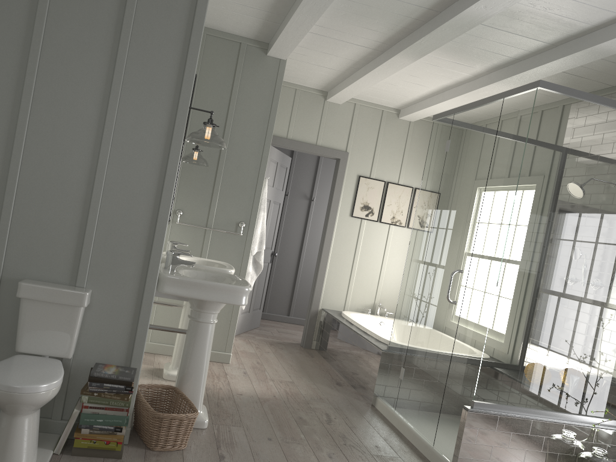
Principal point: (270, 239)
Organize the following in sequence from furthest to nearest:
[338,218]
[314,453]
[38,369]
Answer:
[338,218] → [314,453] → [38,369]

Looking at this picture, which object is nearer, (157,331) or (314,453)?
(314,453)

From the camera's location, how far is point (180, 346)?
13.0 feet

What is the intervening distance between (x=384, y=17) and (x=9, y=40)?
7.61 feet

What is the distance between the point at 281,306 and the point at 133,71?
4862 mm

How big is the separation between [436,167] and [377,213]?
1.92 meters

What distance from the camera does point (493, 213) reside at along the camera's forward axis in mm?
3198

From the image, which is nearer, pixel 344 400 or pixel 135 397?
pixel 135 397

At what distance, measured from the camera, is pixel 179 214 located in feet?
14.6

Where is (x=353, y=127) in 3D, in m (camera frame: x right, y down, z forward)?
(0.90, -1.22, 5.79)

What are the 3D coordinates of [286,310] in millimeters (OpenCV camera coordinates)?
(212, 961, 7156)

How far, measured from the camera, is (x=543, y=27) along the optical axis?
3.28 meters

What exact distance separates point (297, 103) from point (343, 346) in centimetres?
257

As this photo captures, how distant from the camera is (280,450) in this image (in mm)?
3074

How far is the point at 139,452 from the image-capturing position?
2728 mm

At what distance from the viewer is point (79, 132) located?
8.69ft

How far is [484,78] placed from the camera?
431 centimetres

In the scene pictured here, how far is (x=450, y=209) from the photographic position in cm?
369

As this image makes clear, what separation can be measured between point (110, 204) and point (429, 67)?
9.73ft

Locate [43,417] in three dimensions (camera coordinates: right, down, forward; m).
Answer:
(-1.16, 0.91, 2.71)

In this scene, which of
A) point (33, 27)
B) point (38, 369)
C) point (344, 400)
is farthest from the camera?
point (344, 400)

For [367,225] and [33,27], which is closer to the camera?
[33,27]

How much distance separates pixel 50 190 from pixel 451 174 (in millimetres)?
2638
